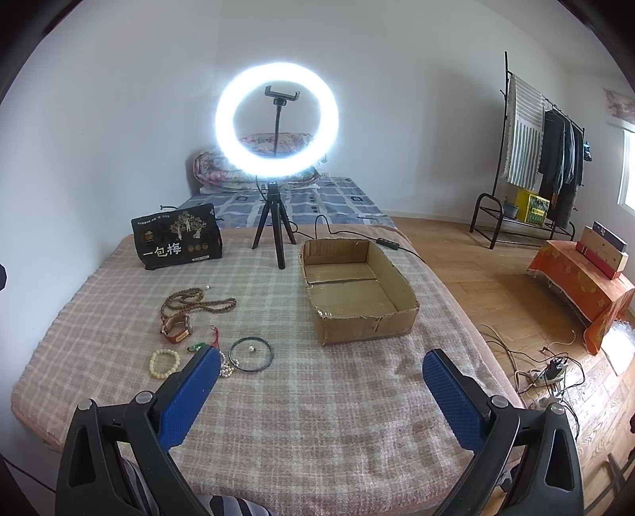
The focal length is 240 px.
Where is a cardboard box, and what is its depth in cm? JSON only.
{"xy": [360, 296], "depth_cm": 47.9}
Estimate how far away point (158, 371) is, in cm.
30.3
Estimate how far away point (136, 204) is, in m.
0.729
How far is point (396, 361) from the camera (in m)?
0.349
